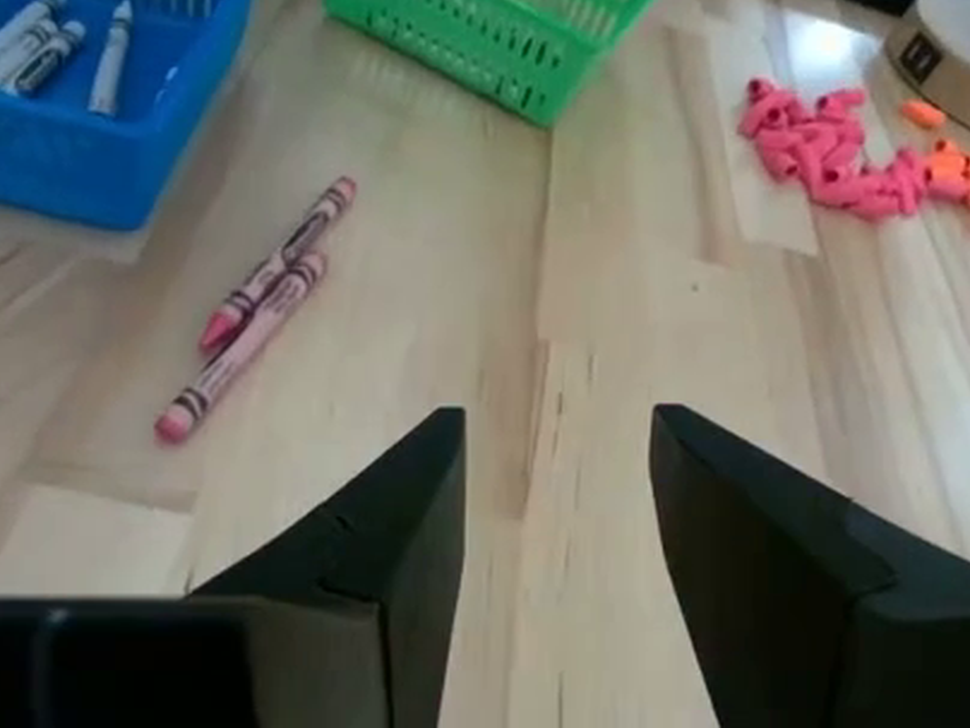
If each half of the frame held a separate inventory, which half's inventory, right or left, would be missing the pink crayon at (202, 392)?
right
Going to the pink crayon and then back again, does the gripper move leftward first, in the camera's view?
yes
